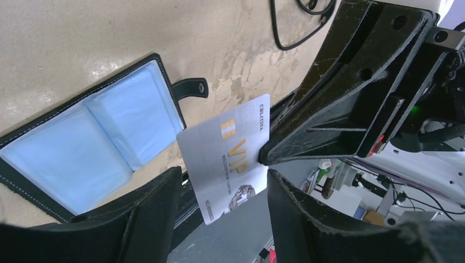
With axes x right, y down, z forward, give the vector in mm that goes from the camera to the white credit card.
(-8, 5, 125)
